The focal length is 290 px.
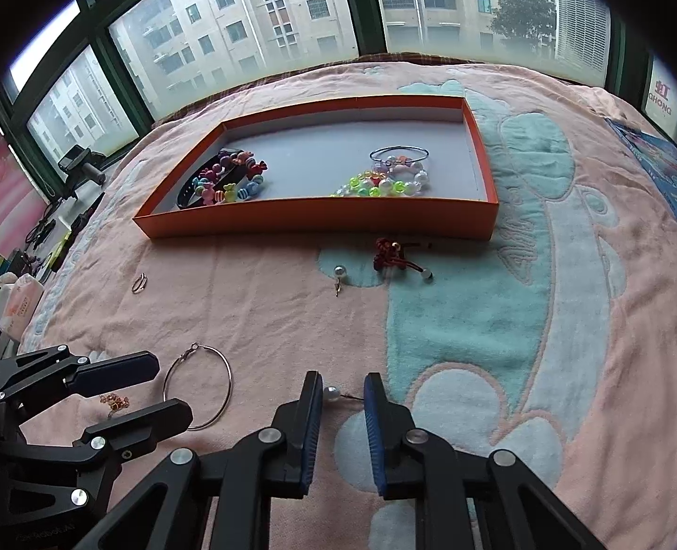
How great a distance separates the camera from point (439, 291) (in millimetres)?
148

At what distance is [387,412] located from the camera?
0.090m

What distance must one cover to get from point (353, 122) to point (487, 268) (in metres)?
0.232

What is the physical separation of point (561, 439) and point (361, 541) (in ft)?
0.322

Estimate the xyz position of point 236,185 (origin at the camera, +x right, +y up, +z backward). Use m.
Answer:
(-0.092, 0.083, -0.244)

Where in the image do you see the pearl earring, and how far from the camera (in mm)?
(331, 393), 124 mm

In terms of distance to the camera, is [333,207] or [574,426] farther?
[333,207]

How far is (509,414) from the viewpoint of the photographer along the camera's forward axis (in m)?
0.101

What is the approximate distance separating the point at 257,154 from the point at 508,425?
12.67 inches

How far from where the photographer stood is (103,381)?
114 millimetres

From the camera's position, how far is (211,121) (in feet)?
1.466

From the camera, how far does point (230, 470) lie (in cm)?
5.8

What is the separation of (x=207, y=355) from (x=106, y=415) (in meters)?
0.098

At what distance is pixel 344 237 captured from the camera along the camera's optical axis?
0.185 m

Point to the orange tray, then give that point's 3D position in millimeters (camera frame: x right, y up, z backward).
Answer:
(320, 222), at (-12, 34, -184)

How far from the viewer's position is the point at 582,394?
9.3 cm

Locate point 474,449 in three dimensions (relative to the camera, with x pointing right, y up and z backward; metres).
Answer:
(0.058, -0.072, -0.096)

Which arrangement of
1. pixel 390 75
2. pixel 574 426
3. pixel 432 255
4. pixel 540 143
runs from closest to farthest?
pixel 574 426 < pixel 432 255 < pixel 540 143 < pixel 390 75

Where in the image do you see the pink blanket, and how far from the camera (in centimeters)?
[264, 316], 16.0 centimeters

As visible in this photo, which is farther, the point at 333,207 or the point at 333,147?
the point at 333,147
